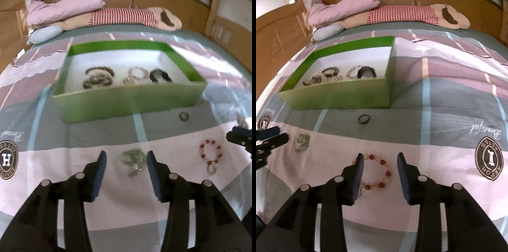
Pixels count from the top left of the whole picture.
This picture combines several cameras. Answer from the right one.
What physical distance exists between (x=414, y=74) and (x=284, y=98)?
12.98 inches

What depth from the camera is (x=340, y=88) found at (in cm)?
18.3

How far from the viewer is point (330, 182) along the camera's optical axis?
7.1cm

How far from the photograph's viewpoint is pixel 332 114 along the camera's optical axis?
0.762ft

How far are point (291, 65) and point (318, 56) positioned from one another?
0.393 m

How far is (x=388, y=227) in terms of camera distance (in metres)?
0.119

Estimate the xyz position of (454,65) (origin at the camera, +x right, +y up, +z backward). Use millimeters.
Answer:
(209, 173, -263)

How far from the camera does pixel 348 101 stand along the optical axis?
210mm

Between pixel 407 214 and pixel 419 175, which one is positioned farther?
pixel 407 214

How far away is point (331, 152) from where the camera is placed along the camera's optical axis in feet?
0.621

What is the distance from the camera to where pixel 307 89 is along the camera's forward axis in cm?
18.8

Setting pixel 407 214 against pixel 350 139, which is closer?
pixel 407 214

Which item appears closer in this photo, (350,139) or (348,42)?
(350,139)

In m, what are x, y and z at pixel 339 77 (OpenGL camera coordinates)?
(-0.111, 0.128, -0.281)

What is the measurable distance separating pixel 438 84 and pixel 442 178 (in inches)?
7.44

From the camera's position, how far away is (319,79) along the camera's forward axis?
0.879 feet

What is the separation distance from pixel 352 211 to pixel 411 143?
0.137m

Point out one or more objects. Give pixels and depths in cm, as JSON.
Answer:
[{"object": "bed", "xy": [441, 151], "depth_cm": 16.4}, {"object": "green box", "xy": [344, 97], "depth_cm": 20.1}]
